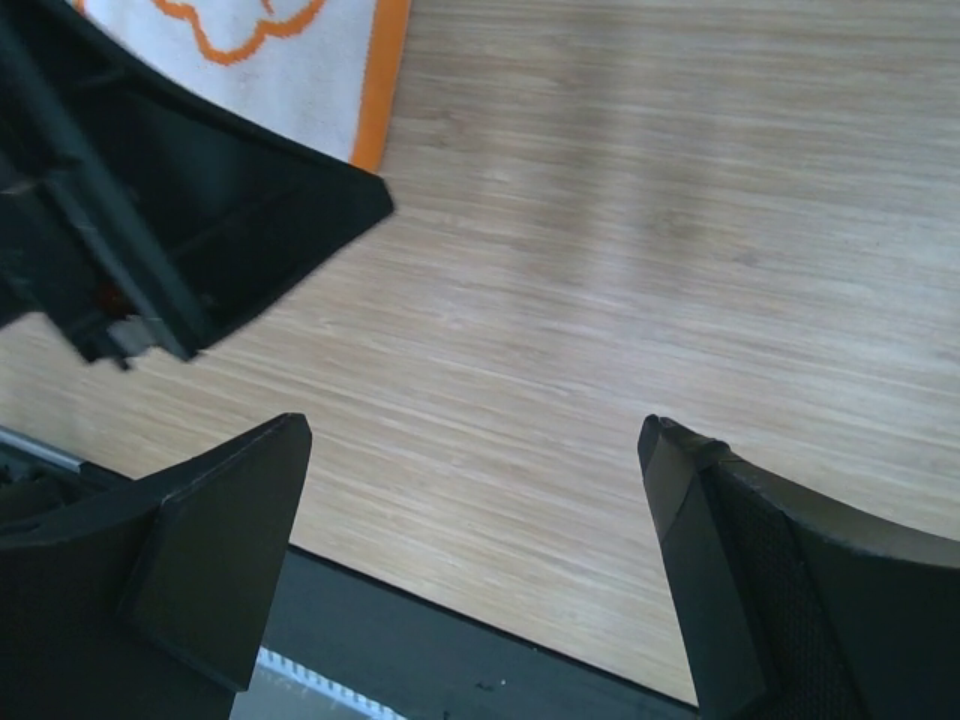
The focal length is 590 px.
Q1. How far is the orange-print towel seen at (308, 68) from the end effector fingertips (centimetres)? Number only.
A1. 21.9

